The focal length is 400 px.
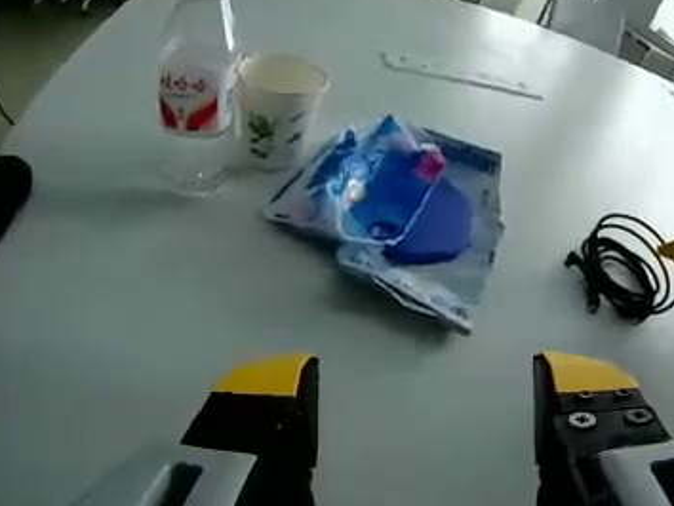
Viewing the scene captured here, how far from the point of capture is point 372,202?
0.298m

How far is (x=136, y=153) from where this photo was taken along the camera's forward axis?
1.031ft

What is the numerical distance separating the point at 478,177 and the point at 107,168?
0.341m

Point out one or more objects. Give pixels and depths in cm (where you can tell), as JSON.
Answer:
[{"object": "white ruler-like strip", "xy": [463, 75], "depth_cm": 55.8}, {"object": "clear water bottle", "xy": [197, 73]}, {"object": "white table", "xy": [92, 301], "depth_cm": 22.6}, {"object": "blue plastic packet", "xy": [396, 210], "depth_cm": 29.5}, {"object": "paper cup", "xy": [278, 109], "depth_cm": 28.3}, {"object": "coiled black cable", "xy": [625, 263]}]

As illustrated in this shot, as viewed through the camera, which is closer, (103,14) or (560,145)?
(560,145)

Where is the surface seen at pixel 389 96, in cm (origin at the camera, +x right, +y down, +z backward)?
(6.0, -19.0, -46.0)

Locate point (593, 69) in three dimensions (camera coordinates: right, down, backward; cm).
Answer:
(68.0, -48.5, -83.9)

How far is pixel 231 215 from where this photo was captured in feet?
0.972

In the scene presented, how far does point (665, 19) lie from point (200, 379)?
332.5 cm

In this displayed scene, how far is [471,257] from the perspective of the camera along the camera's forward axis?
0.995 ft

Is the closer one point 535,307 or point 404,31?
point 535,307

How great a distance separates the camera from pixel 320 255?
11.41 inches

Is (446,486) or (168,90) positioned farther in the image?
(168,90)

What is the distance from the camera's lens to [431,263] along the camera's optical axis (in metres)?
0.298

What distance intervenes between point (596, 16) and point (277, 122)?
5.633 ft

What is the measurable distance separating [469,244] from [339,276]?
0.111 m

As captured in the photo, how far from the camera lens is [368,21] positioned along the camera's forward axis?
2.073 ft

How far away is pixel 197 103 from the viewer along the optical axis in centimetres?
23.1
